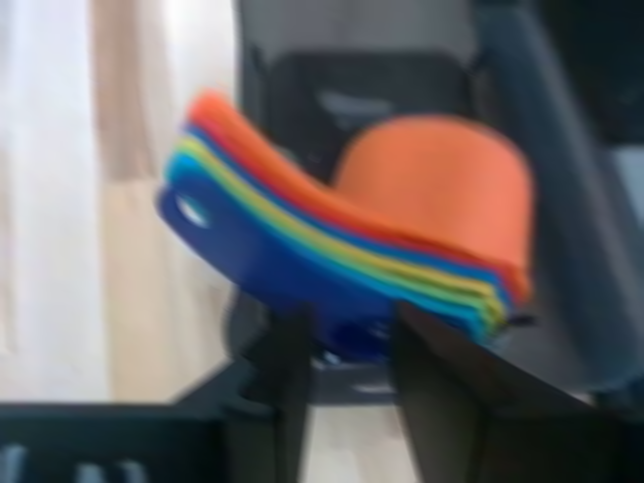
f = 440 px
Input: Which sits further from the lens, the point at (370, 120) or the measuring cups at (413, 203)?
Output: the point at (370, 120)
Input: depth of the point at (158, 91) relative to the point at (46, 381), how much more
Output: 1.8 in
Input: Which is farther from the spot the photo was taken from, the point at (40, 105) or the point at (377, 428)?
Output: the point at (40, 105)
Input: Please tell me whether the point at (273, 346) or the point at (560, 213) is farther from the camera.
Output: the point at (560, 213)
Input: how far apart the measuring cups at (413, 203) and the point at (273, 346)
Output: 3.5 in
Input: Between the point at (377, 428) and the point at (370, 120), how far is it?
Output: 6.3 in
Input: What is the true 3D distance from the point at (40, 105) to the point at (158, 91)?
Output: 2.5 in
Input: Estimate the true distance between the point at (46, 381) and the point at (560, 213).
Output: 10.3 in
